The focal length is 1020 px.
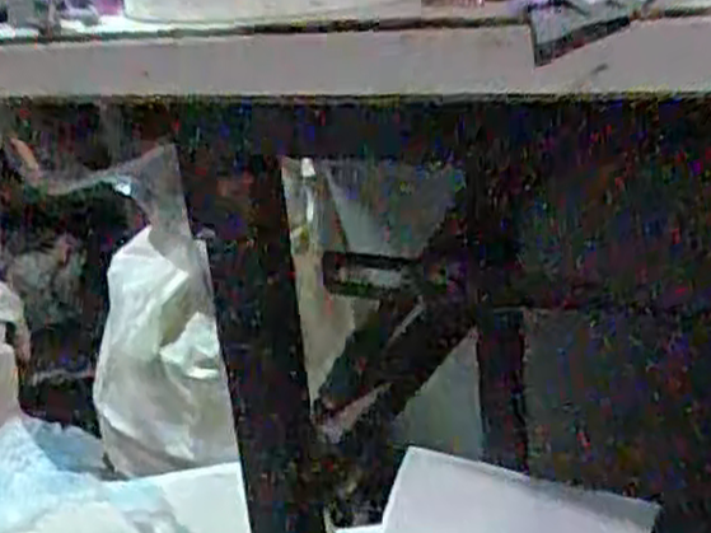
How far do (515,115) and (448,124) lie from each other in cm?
2.6

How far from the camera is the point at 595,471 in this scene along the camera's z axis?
790 millimetres

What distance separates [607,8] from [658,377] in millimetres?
400

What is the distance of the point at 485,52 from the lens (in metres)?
0.368

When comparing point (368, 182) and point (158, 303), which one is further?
point (158, 303)

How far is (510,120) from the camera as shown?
0.401 m

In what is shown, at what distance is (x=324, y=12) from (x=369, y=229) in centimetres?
13.3

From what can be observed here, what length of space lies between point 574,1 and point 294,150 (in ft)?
0.445

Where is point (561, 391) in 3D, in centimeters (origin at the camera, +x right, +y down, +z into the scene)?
(14.2, 8.6, 71.2)

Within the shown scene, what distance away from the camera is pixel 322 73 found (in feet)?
1.346

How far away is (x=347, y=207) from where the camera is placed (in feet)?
1.576

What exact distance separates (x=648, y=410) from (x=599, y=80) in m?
0.410

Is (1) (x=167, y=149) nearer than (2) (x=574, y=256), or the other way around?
(1) (x=167, y=149)

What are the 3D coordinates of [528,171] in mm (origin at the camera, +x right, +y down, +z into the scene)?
(78, -43, 465)

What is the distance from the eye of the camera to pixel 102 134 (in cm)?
45.1

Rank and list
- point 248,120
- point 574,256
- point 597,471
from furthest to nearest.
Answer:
point 597,471, point 574,256, point 248,120

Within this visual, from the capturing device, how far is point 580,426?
29.38 inches

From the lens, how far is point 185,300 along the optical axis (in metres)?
1.002

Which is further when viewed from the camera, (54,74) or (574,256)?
(574,256)

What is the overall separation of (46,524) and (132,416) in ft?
0.727

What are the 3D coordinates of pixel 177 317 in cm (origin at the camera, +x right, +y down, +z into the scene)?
(-17.9, 5.1, 101.8)

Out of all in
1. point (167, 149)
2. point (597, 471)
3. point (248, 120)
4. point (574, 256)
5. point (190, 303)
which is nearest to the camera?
point (248, 120)

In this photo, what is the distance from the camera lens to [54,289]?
165.1 cm
